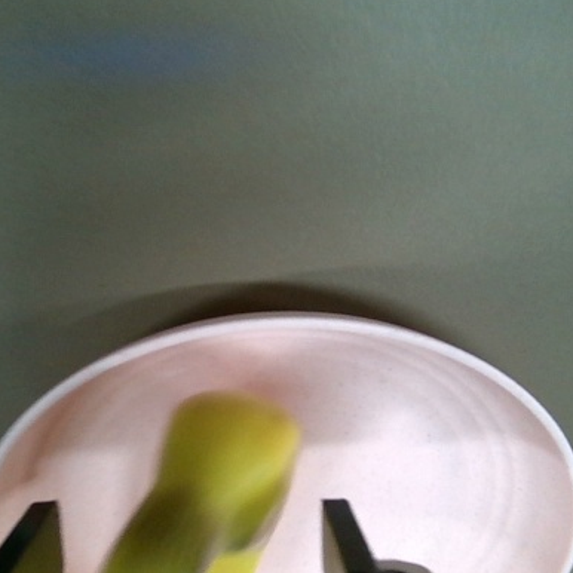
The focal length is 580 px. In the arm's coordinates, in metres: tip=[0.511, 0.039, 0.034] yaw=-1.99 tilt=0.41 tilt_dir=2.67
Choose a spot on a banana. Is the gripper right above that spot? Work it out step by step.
Banana: pixel (204, 506)
Spot straight below the gripper: (191, 524)
Offset right in the image: about 0.004 m
Offset up in the image: about 0.019 m
Image right, in the arm's axes = (cos(yaw), sin(yaw)) = (cos(-1.99), sin(-1.99)) = (-0.407, -0.913)
Image up, in the arm's axes = (-sin(yaw), cos(yaw)) = (0.913, -0.407)
Move = offset right * image right + offset up * image up = 0.004 * (-0.407, -0.913) + 0.019 * (0.913, -0.407) = (0.016, -0.011) m
New position = tip + move = (0.511, 0.039) + (0.016, -0.011) = (0.527, 0.028) m
Length of the move = sqrt(0.016^2 + (-0.011)^2) = 0.019 m
Lined up (within 0.02 m)? 0.019 < 0.02, so yes
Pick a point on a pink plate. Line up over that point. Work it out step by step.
Pink plate: pixel (449, 463)
Spot straight below the gripper: (191, 524)
Offset right in the image: about 0.079 m
Offset up in the image: about 0.005 m
Image right, in the arm's axes = (cos(yaw), sin(yaw)) = (cos(-1.99), sin(-1.99)) = (-0.407, -0.913)
Image up, in the arm's axes = (-sin(yaw), cos(yaw)) = (0.913, -0.407)
Move = offset right * image right + offset up * image up = 0.079 * (-0.407, -0.913) + 0.005 * (0.913, -0.407) = (-0.028, -0.074) m
New position = tip + move = (0.511, 0.039) + (-0.028, -0.074) = (0.483, -0.035) m
Length of the move = sqrt((-0.028)^2 + (-0.074)^2) = 0.079 m
Lined up to begin with (within 0.02 m)? 0.079 >= 0.02, so no
